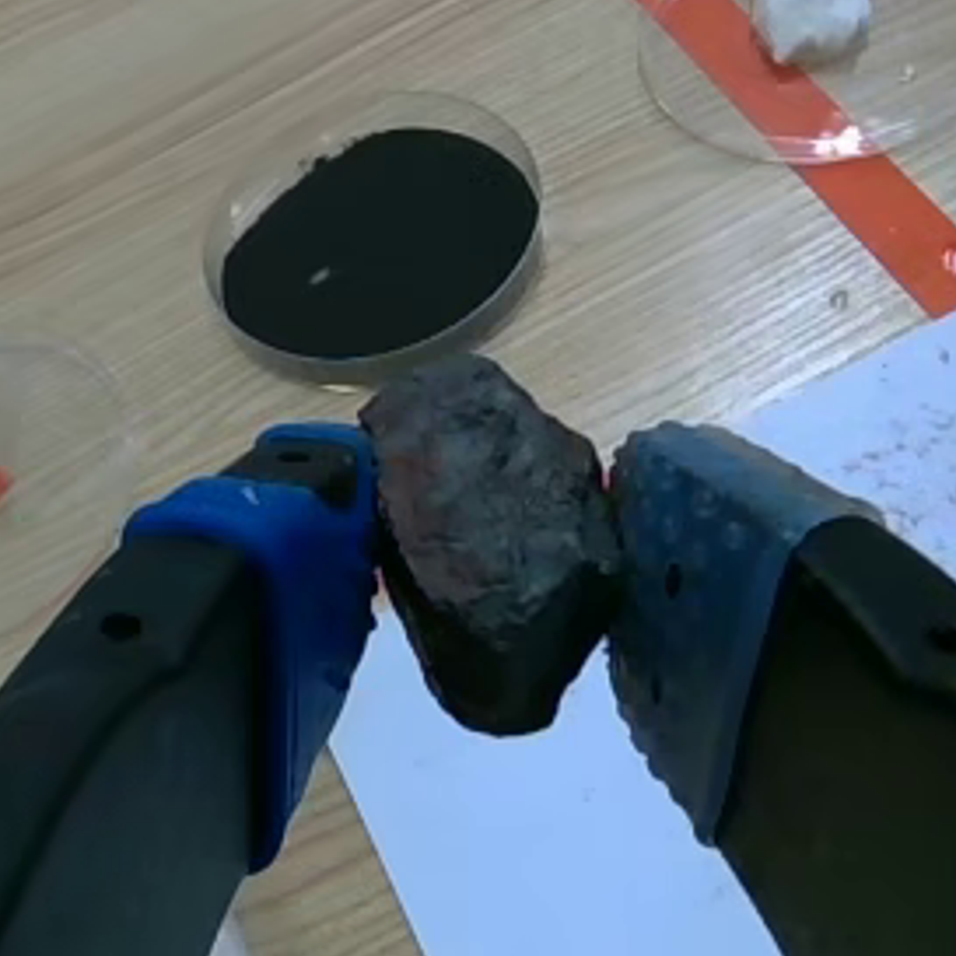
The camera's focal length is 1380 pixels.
In real life, the mineral at (481, 520) is about 3 centimeters long.
The physical width of the mineral at (481, 520) comes out to 2 centimeters.
The mineral at (481, 520) has a depth from the camera of 11 centimeters.
